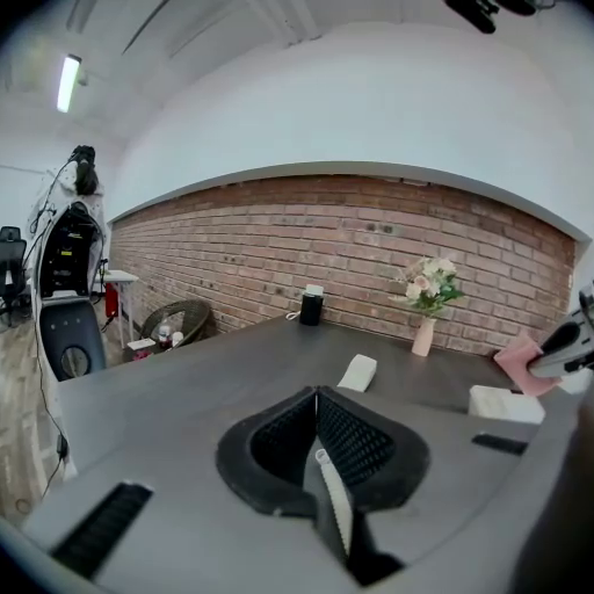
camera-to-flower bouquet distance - 0.439 m
